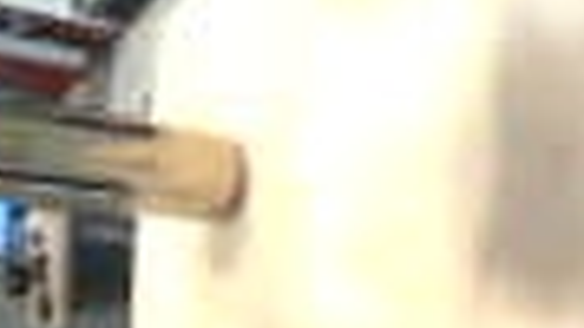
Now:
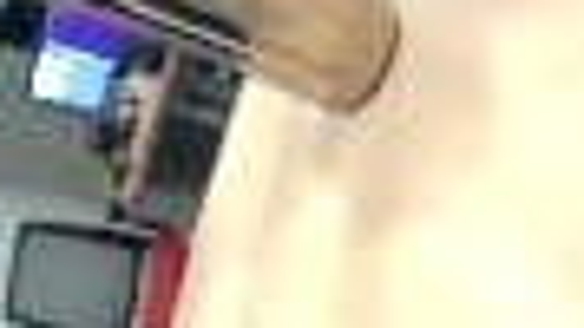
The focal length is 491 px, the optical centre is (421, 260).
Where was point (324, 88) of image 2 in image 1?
[201, 205]
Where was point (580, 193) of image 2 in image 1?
[366, 244]
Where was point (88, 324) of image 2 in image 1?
out of view
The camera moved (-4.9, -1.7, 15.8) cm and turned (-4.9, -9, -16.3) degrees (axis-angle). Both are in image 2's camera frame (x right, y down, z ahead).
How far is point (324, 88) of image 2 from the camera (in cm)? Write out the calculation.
Match in image 1: (201, 205)
Lens distortion: too large to triangulate
Estimated depth ≈ 36.8 cm
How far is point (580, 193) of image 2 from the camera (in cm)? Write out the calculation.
Match in image 1: (366, 244)
Lens distortion: small
With the camera's turn undone = (366, 244) rotated by (4.9, 9, 16.3) degrees = (455, 198)
Shift in x = 455 − 580 = -125 px
Pixels from centre = 455 − 421 = 34 px
Depth = (focal length × move right − pixels from centre × move ahead) ÷ shift = (491 × (-4.9) − 34 × 15.8) ÷ (-125) = (-2405.9 − 537.2) ÷ (-125) = -2943.1 ÷ (-125) = 23.5 cm
